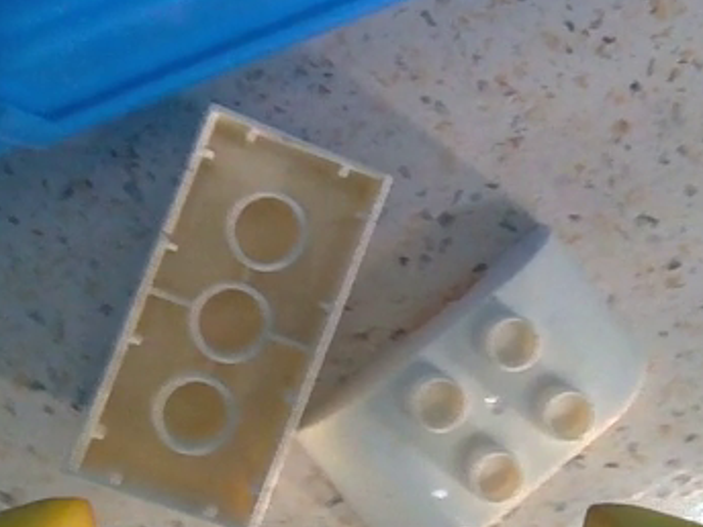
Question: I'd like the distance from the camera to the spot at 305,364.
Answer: ~13.0 centimetres

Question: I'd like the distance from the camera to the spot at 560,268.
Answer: ~14.3 centimetres

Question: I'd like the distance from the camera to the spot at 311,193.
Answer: ~13.0 centimetres

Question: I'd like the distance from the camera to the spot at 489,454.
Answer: ~13.3 centimetres

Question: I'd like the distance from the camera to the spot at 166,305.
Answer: ~12.8 centimetres

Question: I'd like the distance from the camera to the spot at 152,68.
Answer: ~11.7 centimetres

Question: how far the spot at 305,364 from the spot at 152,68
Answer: ~5.2 centimetres

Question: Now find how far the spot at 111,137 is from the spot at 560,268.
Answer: ~8.5 centimetres

